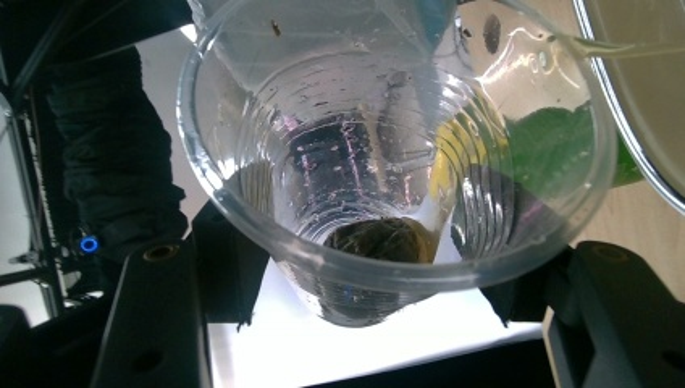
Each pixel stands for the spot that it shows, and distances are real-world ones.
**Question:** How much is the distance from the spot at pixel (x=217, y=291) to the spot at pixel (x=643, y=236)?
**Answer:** 34.2 cm

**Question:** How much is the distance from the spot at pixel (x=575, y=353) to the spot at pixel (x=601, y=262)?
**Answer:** 1.9 cm

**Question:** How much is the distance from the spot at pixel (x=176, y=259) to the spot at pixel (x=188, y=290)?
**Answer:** 1.0 cm

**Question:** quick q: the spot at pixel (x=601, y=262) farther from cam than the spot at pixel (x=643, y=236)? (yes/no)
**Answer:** No

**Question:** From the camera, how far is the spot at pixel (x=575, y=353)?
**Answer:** 7.2 cm

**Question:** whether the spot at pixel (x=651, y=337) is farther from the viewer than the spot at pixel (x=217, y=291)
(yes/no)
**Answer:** No

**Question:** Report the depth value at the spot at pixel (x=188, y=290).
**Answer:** 6.4 cm

